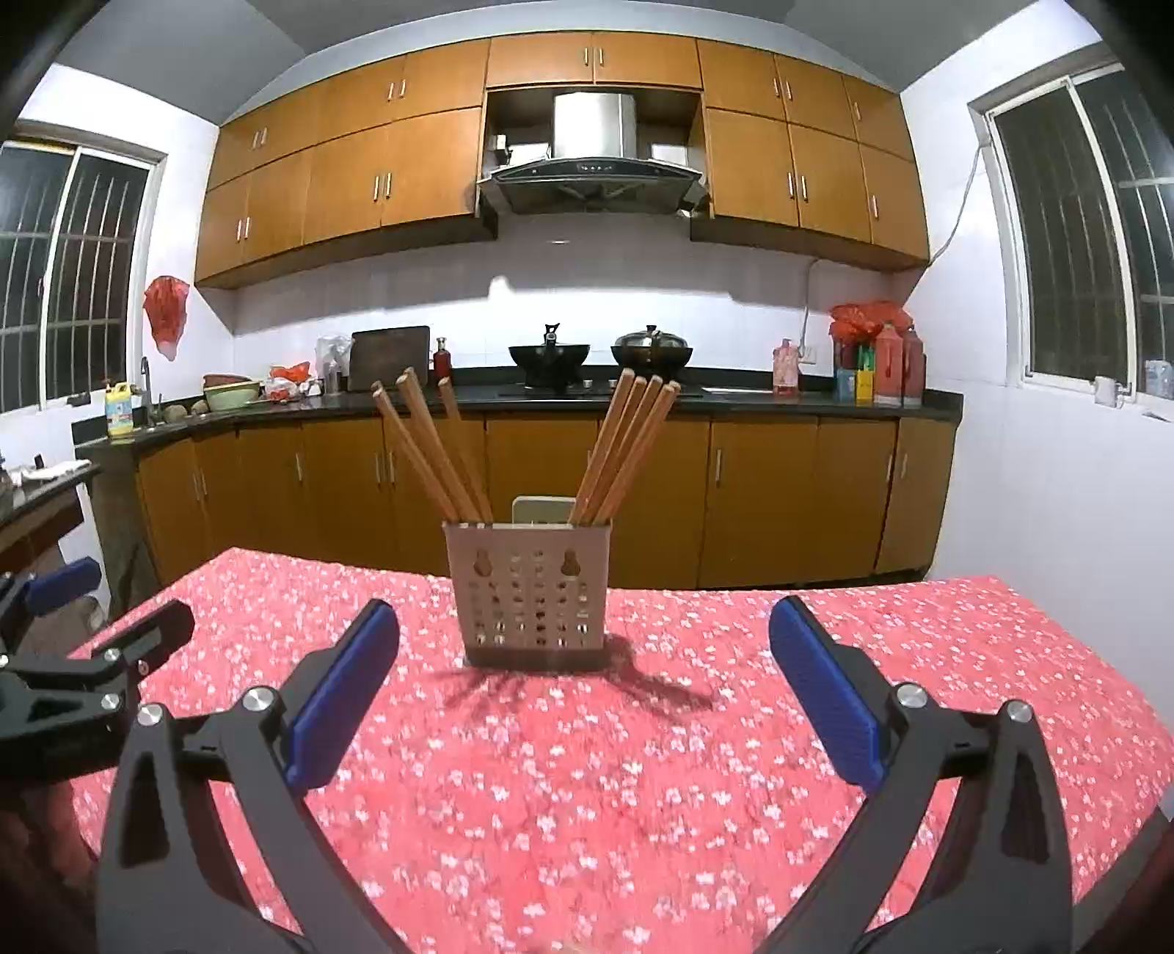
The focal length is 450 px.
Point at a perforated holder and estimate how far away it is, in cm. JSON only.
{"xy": [532, 584], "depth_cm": 35.6}
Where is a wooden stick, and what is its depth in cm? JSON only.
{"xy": [401, 432], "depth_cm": 29.0}
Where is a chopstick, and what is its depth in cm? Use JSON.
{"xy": [621, 395], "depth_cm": 28.0}
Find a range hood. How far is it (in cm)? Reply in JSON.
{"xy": [593, 170], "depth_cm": 137.0}
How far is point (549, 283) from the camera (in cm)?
189.5
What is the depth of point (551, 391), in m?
1.601
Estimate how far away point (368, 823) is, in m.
0.198
